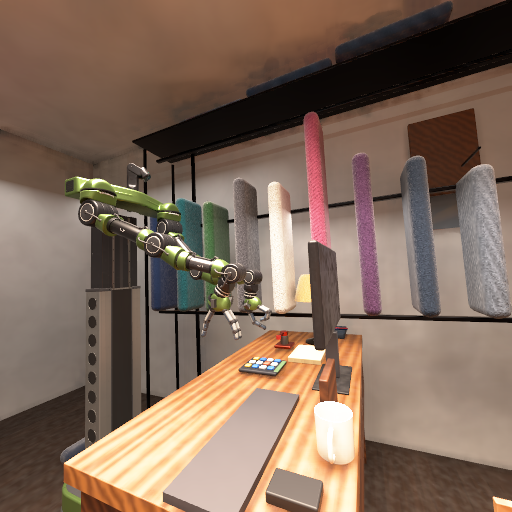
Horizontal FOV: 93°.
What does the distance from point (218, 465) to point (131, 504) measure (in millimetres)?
182

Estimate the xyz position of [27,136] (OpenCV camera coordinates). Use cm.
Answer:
(-231.5, -121.1, 246.1)

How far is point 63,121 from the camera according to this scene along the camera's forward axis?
7.414 feet

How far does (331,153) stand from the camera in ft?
6.238

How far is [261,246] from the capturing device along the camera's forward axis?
210.4 centimetres

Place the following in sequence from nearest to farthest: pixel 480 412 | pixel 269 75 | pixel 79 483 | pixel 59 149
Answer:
pixel 79 483
pixel 480 412
pixel 269 75
pixel 59 149

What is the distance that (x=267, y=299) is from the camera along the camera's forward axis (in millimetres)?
2057

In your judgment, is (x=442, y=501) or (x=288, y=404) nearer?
(x=288, y=404)

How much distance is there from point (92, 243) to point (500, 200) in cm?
238.5

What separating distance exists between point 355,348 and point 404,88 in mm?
1543

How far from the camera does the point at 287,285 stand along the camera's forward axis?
1.469m

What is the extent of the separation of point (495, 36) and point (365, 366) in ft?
6.634

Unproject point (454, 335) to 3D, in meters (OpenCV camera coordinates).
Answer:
(1.255, 0.502, 1.535)

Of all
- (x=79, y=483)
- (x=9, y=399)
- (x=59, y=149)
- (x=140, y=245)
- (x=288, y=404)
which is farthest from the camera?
(x=59, y=149)

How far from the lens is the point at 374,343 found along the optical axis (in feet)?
5.626

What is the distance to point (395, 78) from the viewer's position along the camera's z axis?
4.880 feet

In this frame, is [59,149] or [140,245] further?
[59,149]

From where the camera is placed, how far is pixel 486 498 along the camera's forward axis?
4.067ft

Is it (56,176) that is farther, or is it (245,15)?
(56,176)

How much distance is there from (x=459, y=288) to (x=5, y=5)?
3065 mm

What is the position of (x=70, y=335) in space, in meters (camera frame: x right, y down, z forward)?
(-2.090, 0.896, 2.737)

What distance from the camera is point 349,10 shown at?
141.4 centimetres

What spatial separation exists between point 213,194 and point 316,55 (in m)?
1.324
